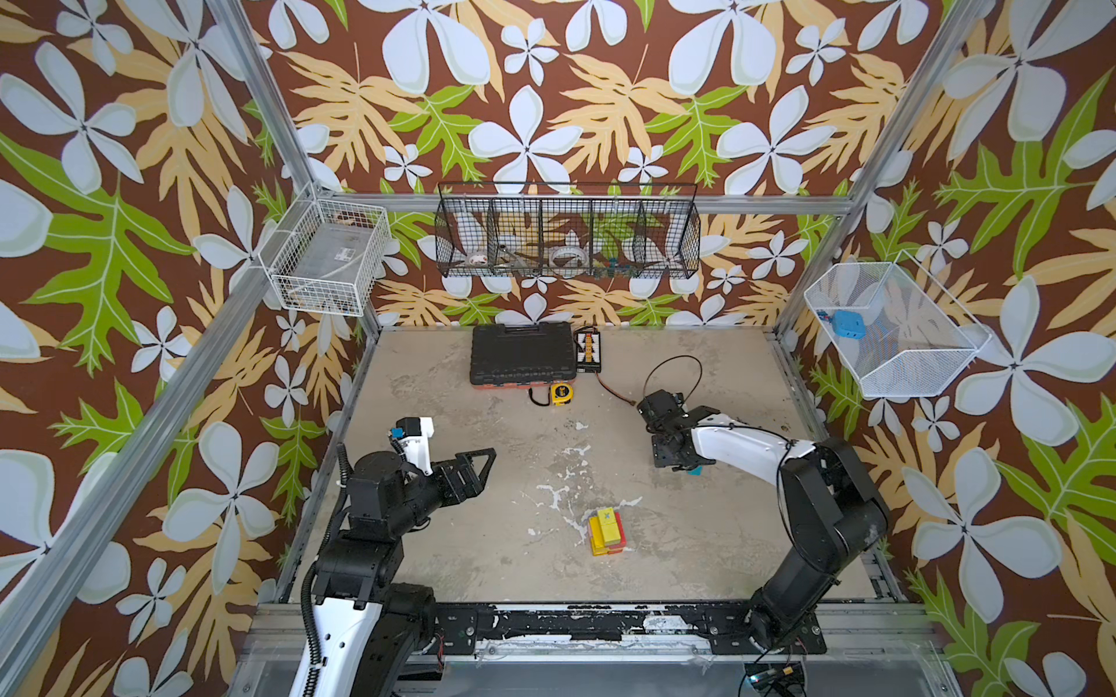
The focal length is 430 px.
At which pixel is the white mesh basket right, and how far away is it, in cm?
(879, 321), 88.3 cm
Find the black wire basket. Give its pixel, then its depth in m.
(629, 230), 0.982 m
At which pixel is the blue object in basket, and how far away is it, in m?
(846, 324), 0.870 m
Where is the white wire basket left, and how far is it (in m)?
(331, 252), 0.879 m
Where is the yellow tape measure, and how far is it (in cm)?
(562, 392), 105.8 cm
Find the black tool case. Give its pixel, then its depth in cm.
(523, 354), 113.3 cm
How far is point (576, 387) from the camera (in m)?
1.099
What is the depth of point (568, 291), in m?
1.167
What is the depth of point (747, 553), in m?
0.846
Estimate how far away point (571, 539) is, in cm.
86.0
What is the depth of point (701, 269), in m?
1.108
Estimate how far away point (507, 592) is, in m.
0.807
